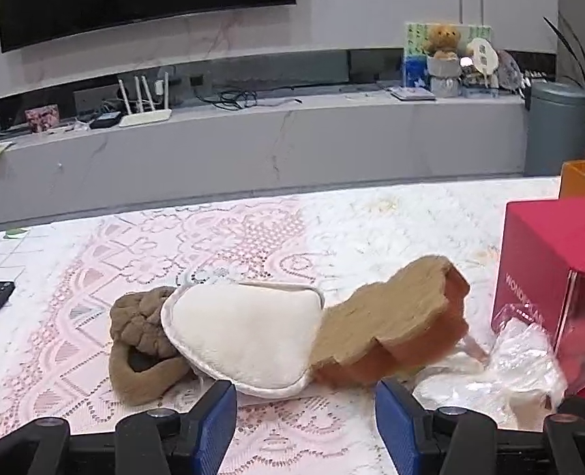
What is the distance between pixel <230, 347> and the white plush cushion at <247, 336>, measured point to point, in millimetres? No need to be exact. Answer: approximately 20 mm
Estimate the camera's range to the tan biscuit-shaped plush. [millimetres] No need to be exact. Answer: approximately 324 mm
